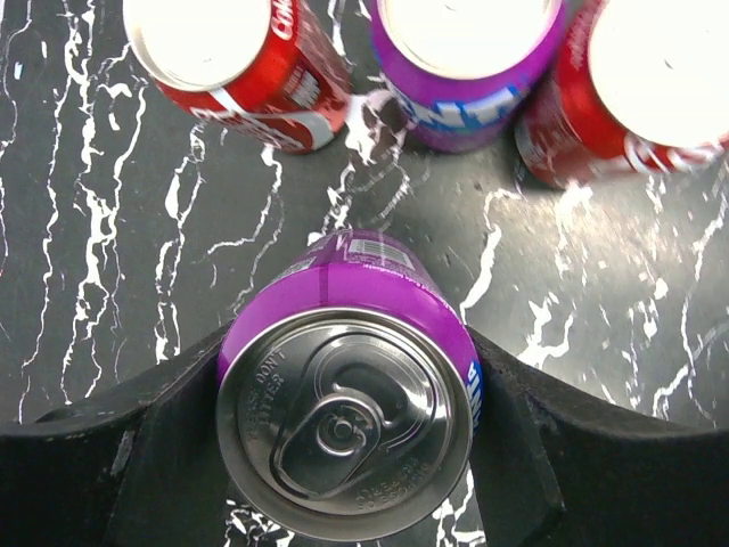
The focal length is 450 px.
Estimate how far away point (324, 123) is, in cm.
22.7
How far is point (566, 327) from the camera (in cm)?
24.7
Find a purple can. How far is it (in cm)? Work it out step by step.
Pixel: (461, 62)
Edge pixels: (385, 76), (540, 76)
Apparent size = 540 - 385 = 155 px
Real size ≈ 5.1 cm
Depth = focal length · real size / apparent size = 450 · 5.1 / 155 = 14.8 cm
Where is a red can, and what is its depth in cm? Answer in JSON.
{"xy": [248, 65], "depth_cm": 15.0}
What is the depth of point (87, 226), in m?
0.300
